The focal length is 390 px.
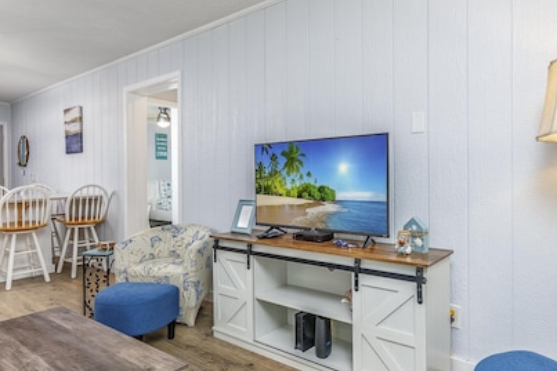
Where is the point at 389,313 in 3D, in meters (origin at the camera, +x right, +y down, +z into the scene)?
(0.54, 0.64, 1.91)

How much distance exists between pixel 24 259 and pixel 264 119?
3.29 m

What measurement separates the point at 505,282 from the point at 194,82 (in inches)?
113

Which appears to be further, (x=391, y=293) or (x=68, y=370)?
(x=391, y=293)

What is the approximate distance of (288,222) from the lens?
261cm

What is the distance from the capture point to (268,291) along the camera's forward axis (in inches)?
99.8

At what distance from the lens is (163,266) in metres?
2.94

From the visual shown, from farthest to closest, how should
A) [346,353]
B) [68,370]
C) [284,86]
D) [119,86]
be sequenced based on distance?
[119,86] > [284,86] > [346,353] > [68,370]

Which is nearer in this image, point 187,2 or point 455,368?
point 455,368

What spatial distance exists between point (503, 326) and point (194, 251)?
2.00 metres

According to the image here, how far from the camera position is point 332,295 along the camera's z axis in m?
2.48

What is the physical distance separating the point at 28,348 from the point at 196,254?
143cm

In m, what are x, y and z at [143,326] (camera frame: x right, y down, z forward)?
(-0.87, 0.90, 2.42)

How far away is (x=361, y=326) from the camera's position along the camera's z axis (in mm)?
2007

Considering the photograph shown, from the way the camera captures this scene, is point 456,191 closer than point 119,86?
Yes

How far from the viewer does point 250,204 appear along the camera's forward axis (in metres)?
2.93

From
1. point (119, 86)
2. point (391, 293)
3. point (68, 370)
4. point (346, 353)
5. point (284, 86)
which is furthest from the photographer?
point (119, 86)

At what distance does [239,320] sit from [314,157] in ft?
3.89

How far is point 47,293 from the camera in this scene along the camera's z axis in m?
3.68

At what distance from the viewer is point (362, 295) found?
2.01 meters

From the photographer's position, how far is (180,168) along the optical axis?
368cm

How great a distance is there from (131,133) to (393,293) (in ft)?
11.4

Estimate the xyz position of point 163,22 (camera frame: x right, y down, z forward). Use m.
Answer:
(-0.99, -1.39, 3.37)
